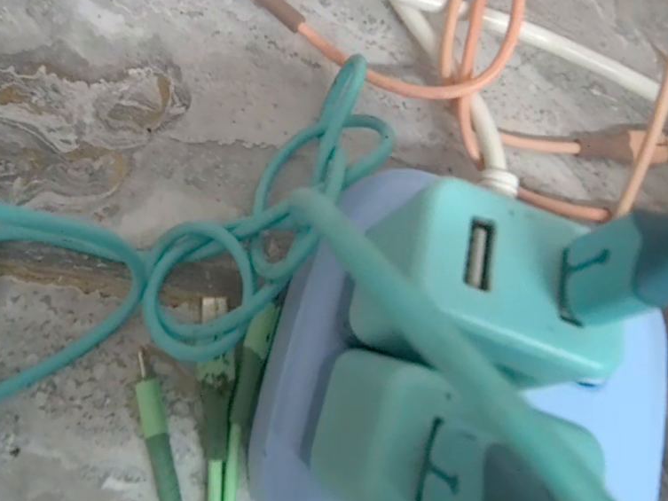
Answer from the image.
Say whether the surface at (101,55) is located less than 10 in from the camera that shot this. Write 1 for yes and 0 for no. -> 1
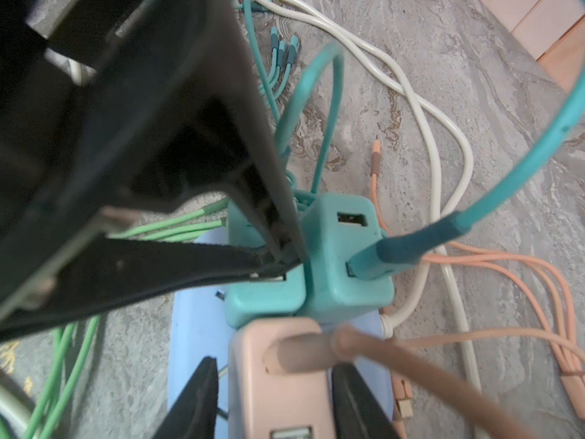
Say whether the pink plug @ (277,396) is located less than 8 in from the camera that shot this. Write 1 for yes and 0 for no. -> 1
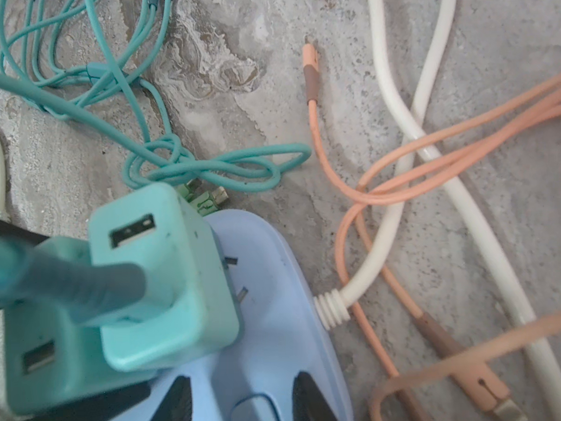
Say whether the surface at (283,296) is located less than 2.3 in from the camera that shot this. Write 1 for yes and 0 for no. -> 0
